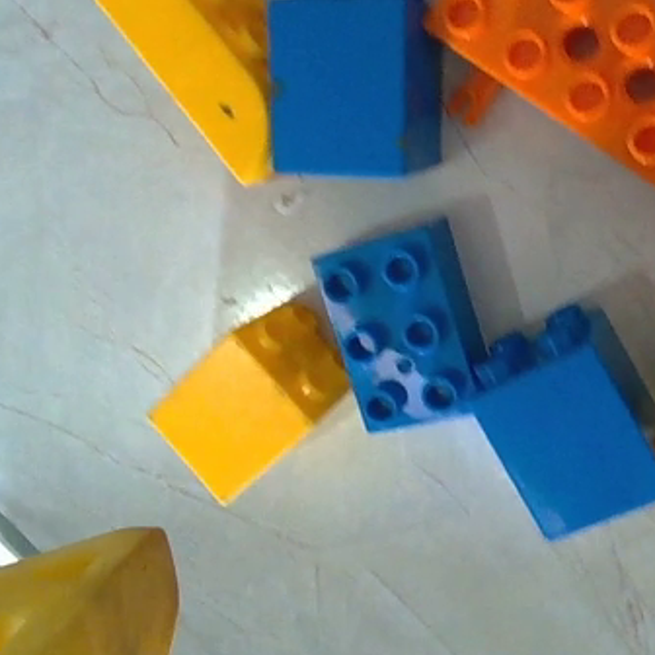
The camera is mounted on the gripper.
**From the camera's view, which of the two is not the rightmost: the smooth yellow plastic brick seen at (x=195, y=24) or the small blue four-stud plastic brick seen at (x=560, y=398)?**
the smooth yellow plastic brick

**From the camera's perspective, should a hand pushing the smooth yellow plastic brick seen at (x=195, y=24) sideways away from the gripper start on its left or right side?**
right

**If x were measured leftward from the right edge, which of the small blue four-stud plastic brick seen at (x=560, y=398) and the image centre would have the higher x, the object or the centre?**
the centre

